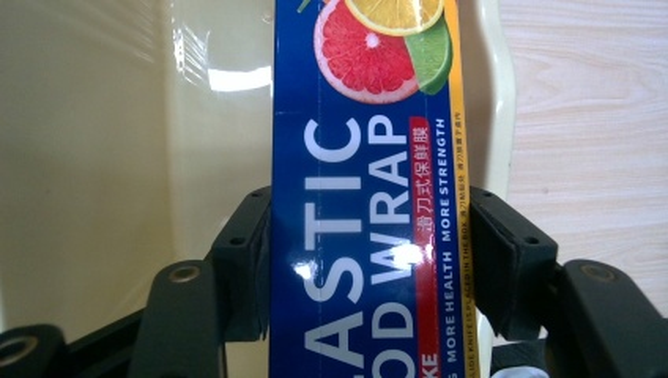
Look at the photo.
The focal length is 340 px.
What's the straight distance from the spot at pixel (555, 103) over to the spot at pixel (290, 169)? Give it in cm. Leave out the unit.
29.8
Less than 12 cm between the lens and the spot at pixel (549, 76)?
No.
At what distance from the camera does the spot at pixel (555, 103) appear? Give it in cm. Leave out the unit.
29.5
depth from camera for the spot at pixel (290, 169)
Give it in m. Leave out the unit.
0.087
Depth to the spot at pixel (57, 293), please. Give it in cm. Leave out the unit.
12.0
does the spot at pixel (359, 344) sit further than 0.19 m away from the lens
No.
